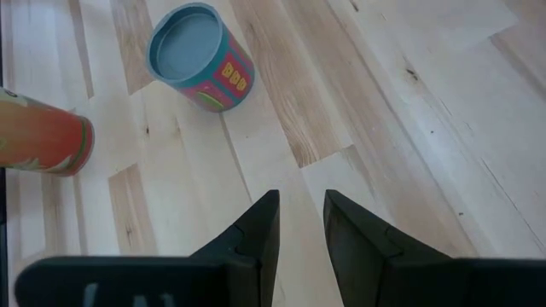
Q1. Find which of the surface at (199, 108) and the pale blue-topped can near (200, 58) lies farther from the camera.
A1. It's the surface at (199, 108).

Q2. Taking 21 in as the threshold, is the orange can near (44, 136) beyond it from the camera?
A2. No.

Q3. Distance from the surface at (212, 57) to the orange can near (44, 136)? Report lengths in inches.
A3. Estimated: 7 in.

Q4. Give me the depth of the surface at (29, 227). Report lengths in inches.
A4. Close to 11 in.

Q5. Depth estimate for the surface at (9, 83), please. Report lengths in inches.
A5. About 14 in.

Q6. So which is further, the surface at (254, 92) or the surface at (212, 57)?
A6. Farther: the surface at (254, 92)

